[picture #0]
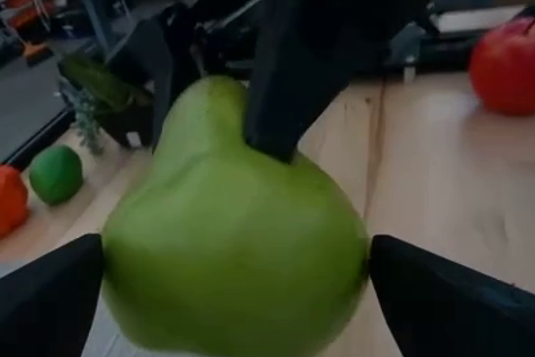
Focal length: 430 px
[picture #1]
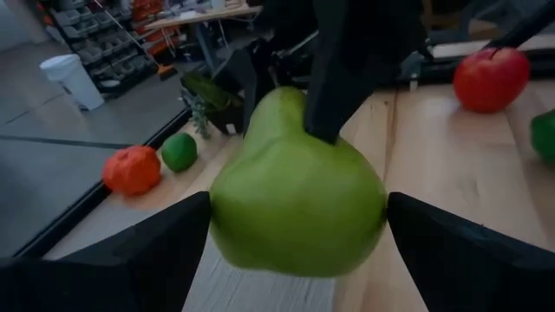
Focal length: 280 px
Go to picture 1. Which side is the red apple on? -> Right
